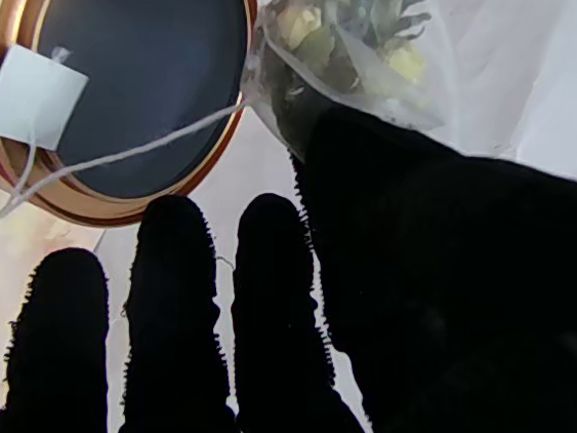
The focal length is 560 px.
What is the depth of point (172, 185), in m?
0.18
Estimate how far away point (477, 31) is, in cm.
36.1
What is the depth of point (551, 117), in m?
0.31
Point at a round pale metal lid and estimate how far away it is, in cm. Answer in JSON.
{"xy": [148, 6], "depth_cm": 15.3}
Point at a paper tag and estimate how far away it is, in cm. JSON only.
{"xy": [39, 86], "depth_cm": 13.0}
